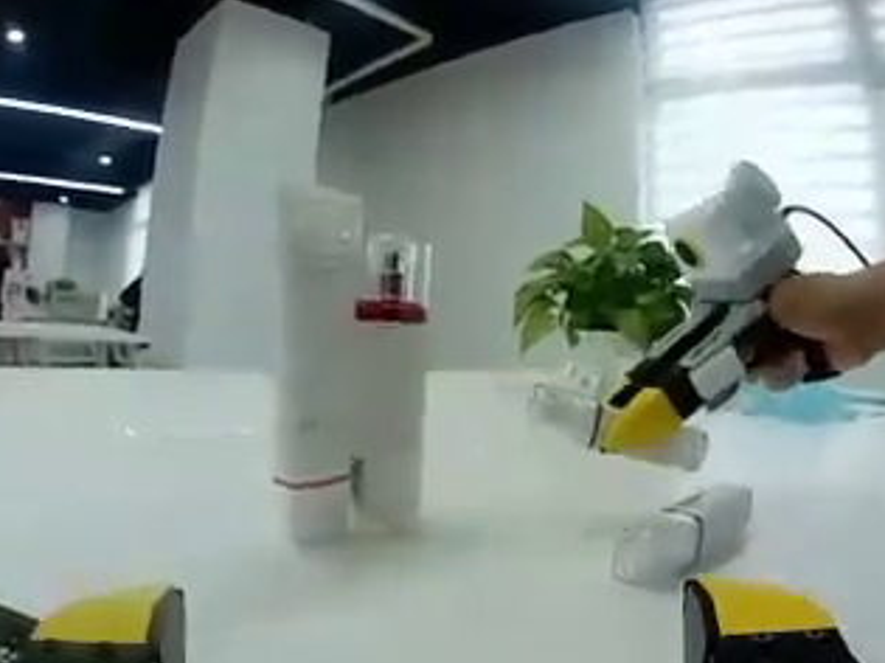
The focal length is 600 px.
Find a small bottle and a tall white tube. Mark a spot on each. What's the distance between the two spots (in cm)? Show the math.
Small bottle: pixel (389, 310), depth ≈ 32.0 cm
Tall white tube: pixel (321, 223), depth ≈ 29.5 cm
Difference in the image plane ≈ 5.5 cm
Depth difference = 32.0 - 29.5 = 2.5 cm
Distance = √(difference in the image plane² + depth difference²) = √(5.5² + 2.5²) = 6.0 cm
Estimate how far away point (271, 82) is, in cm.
302.2
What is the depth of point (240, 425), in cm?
58.9
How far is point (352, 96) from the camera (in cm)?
410.1
